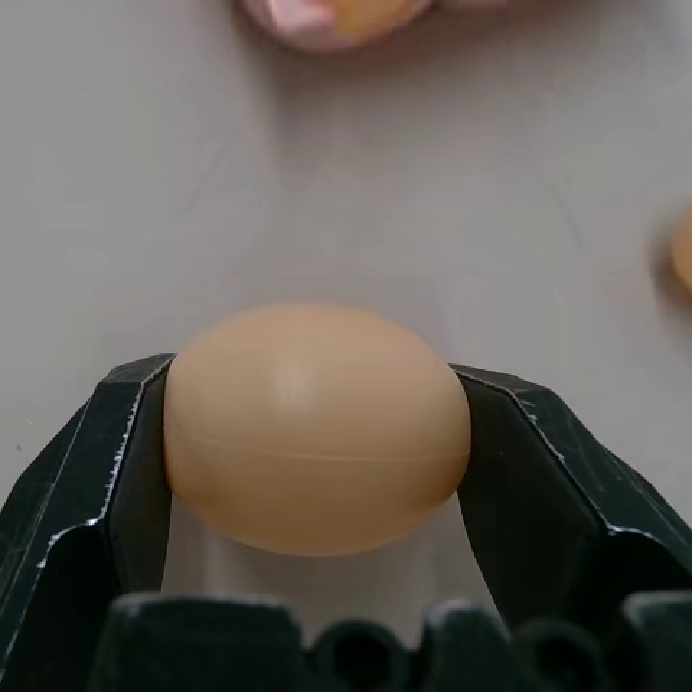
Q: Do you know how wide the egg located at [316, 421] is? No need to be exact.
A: Around 4 cm
